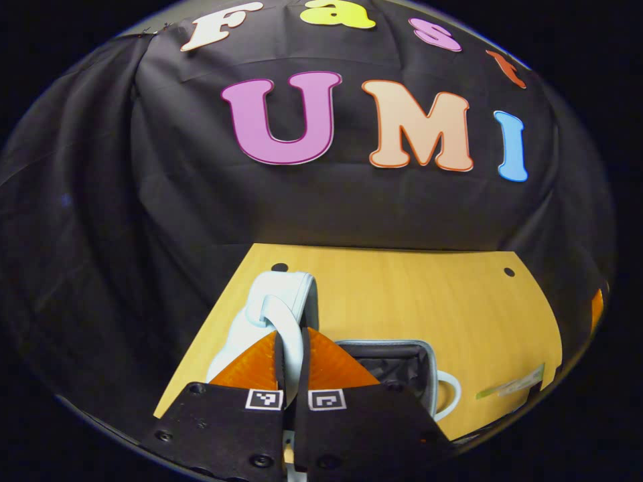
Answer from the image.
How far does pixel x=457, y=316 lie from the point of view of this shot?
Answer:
The depth is 18.0 in.
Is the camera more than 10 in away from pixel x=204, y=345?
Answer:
yes
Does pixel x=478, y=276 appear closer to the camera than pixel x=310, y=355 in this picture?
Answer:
no
